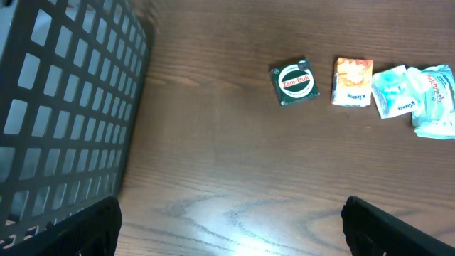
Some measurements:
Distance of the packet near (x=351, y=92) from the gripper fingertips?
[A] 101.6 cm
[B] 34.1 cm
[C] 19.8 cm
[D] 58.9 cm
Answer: [B] 34.1 cm
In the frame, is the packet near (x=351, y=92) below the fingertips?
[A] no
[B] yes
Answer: [A] no
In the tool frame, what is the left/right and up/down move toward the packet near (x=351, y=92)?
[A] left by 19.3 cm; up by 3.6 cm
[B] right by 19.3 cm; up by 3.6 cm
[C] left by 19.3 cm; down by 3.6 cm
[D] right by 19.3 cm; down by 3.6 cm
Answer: [D] right by 19.3 cm; down by 3.6 cm
